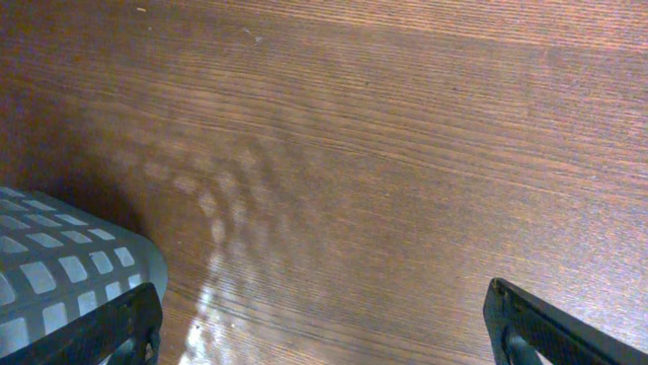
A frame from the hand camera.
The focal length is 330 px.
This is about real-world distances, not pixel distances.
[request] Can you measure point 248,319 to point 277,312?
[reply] 29 mm
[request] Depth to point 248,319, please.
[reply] 294 mm
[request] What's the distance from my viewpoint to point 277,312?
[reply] 288 mm
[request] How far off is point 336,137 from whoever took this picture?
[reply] 274 mm
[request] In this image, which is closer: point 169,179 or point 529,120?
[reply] Point 529,120
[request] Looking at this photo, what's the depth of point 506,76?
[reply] 245 mm
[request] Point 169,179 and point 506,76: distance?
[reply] 300 mm
